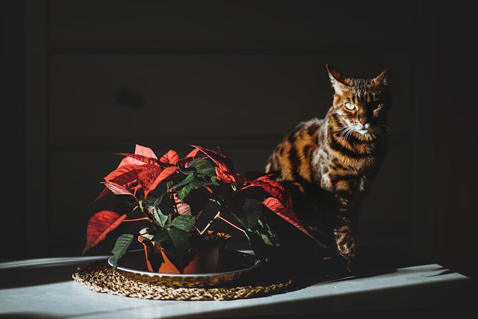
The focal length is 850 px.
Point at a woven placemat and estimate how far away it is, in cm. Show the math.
Position in the image: (158, 292)
Edge pixels: (74, 279), (296, 288)
Size in the image = sqrt((296 - 74)**2 + (288 - 279)**2) = 222 px
Actual size ~ 36.4 cm
Distance = focal length * actual size / size in the image = 850 * 36.4 / 222 = 139.4 cm
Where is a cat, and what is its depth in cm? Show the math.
Position in the image: (336, 159)
Edge pixels: (317, 238), (359, 77)
Size in the image = sqrt((359 - 317)**2 + (238 - 77)**2) = 166 px
Actual size ~ 31.2 cm
Distance = focal length * actual size / size in the image = 850 * 31.2 / 166 = 159.8 cm
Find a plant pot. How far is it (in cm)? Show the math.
Position in the image: (198, 253)
Edge pixels: (146, 259), (224, 251)
Size in the image = sqrt((224 - 146)**2 + (259 - 251)**2) = 78 px
Actual size ~ 12.9 cm
Distance = focal length * actual size / size in the image = 850 * 12.9 / 78 = 140.6 cm
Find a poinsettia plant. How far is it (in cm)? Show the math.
Position in the image: (188, 201)
Edge pixels: (94, 200), (291, 203)
Size in the image = sqrt((291 - 94)**2 + (203 - 200)**2) = 197 px
Actual size ~ 33.3 cm
Distance = focal length * actual size / size in the image = 850 * 33.3 / 197 = 143.7 cm
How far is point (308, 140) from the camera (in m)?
1.708
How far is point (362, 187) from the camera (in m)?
1.600
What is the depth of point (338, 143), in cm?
159.2
